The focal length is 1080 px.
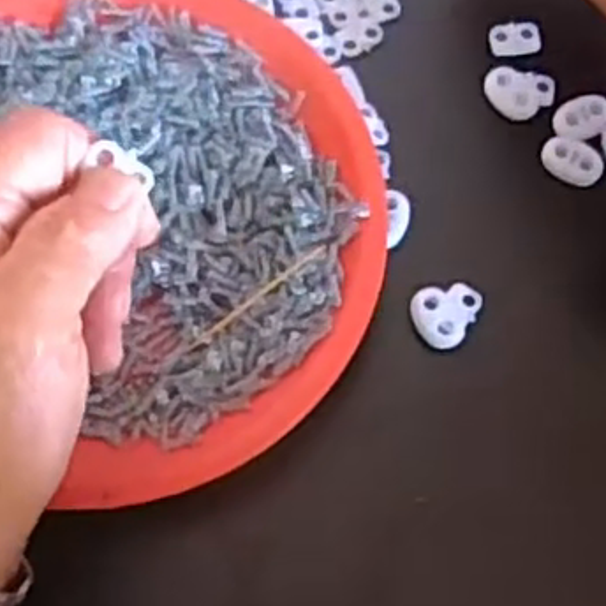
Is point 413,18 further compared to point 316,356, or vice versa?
point 413,18

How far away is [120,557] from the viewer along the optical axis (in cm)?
36.0

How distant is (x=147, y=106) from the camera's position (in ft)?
1.30

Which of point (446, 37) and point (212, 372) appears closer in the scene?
point (212, 372)

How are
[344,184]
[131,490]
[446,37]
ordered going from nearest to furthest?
1. [131,490]
2. [344,184]
3. [446,37]

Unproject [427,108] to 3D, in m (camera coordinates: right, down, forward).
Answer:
(0.047, -0.074, 0.418)

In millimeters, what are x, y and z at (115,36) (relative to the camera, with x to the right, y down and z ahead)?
(-69, -97, 401)

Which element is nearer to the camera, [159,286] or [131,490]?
[131,490]

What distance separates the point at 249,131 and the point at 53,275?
5.99 inches

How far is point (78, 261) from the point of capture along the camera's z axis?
10.38 inches

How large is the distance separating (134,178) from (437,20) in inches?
7.47

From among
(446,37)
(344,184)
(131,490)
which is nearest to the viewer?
(131,490)

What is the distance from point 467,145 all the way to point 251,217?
0.09 metres

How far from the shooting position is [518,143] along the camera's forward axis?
413 mm

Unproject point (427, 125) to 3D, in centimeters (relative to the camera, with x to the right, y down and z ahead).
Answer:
(4.7, -6.7, 41.5)

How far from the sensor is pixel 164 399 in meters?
0.36

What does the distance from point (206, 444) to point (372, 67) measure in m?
0.17

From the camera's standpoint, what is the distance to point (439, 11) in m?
0.43

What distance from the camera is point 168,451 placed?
0.35 meters

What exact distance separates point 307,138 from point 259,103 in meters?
0.02

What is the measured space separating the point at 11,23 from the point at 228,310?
13.4 centimetres

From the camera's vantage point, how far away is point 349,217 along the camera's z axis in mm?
372

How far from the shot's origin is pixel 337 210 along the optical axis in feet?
1.23
